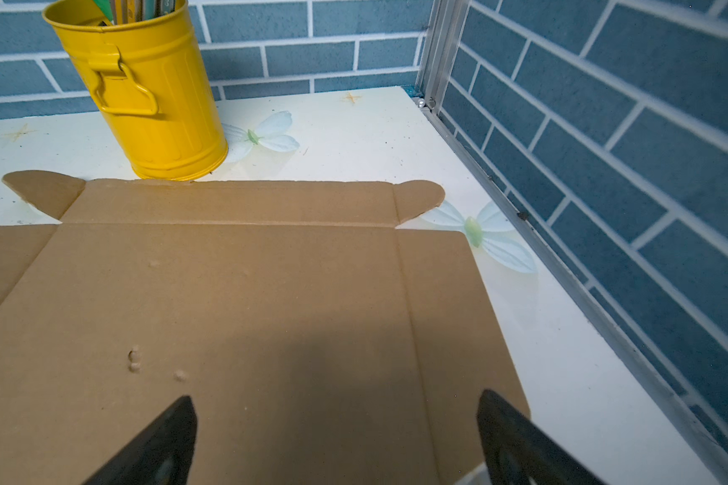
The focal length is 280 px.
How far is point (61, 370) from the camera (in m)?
0.165
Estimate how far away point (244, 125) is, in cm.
33.4
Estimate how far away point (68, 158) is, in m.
0.288
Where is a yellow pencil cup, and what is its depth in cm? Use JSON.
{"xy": [139, 66], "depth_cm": 19.5}
